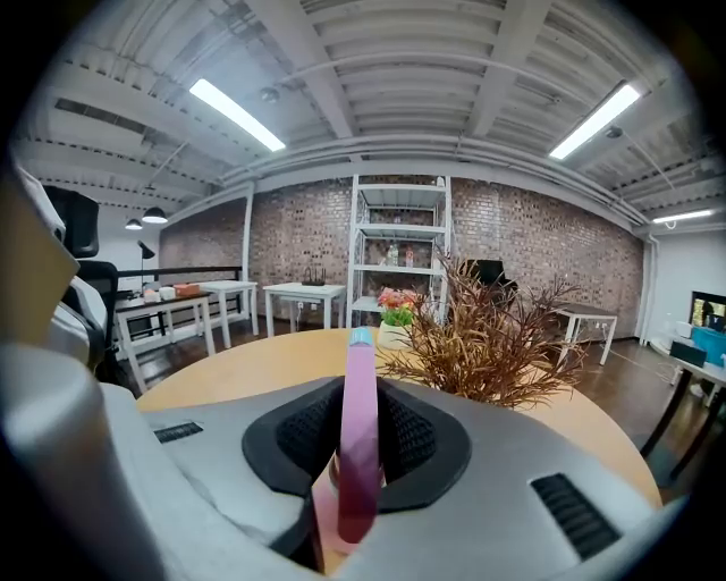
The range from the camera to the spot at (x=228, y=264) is 3.1 m.
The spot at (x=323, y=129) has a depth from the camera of 1.9 m.
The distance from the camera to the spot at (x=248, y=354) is 0.5 m.
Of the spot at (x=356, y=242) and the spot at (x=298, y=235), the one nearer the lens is the spot at (x=356, y=242).
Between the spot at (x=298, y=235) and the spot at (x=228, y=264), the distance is 1.9 m.
